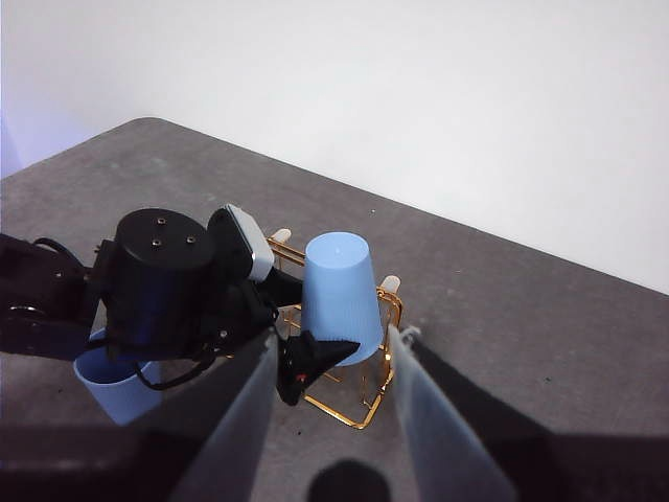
> the spot at pixel (x=214, y=475) vs the spot at pixel (x=480, y=270), which is further away
the spot at pixel (x=480, y=270)
> How far does the spot at pixel (x=187, y=349) lie from the point of view of this shot?
around 34.4 centimetres
> Can you tell how far the spot at pixel (x=366, y=53) is from the camera?
around 81.4 centimetres
> From the viewpoint of this shot, is the spot at pixel (x=386, y=23) under 160 centimetres away? Reply YES or NO.
YES
